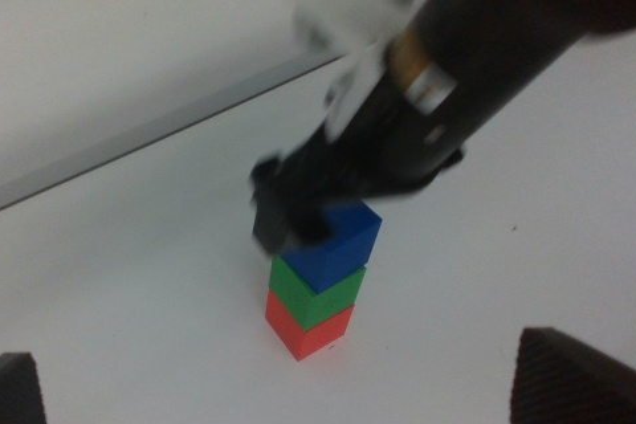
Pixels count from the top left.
In this picture, the blue cube at (325,263) is left of the gripper or right? right
Work out how far left or right the green cube at (310,305) is from the claw. I need it in inches. Digits only. Count right as positive. +1.6
Quick check: fingertips to the green cube at (310,305), along the approach axis, how far? I need it in inches. Digits only. 11.1
